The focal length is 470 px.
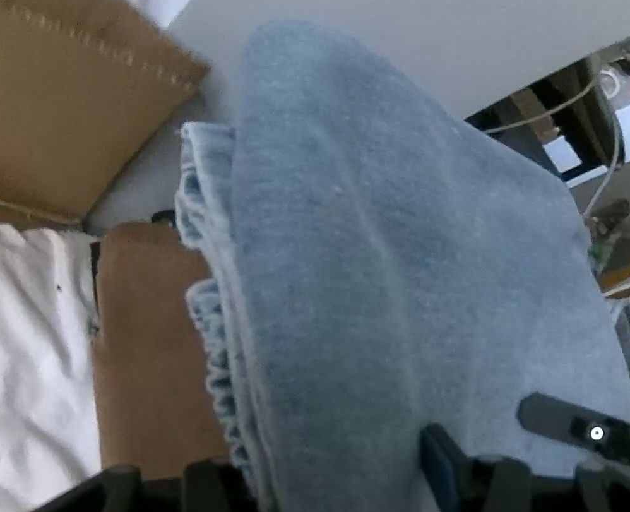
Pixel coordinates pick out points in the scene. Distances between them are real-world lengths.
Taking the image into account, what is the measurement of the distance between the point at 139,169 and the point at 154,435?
0.209 meters

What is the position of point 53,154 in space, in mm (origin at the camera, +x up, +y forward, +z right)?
(74, 274, -179)

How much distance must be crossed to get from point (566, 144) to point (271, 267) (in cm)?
68.7

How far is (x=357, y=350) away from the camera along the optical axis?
0.355 feet

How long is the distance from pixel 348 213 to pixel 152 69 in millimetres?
166

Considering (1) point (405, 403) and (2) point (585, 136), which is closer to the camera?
(1) point (405, 403)

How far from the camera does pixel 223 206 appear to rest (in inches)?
4.36

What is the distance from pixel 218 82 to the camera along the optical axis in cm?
28.9

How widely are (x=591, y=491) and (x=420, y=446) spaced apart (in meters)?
0.051

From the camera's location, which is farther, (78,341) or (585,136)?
(585,136)

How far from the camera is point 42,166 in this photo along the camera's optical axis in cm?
28.3

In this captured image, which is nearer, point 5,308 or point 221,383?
point 221,383

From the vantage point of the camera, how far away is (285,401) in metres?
0.098

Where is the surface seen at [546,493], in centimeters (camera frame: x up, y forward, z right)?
(-4.7, 7.5, 4.6)

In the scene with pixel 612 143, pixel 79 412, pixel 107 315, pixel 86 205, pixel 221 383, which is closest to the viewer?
pixel 221 383

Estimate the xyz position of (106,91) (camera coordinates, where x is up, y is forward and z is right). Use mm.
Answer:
(96, 232, -119)

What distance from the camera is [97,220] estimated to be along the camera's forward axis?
1.184ft

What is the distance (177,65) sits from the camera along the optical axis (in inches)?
8.97

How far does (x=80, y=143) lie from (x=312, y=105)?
0.213 meters

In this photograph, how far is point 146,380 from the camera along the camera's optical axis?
0.211 meters

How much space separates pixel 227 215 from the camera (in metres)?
0.110

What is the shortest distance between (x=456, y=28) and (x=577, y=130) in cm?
43.2

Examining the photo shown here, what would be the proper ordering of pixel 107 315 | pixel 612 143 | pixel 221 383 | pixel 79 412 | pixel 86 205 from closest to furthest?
pixel 221 383 → pixel 107 315 → pixel 79 412 → pixel 86 205 → pixel 612 143
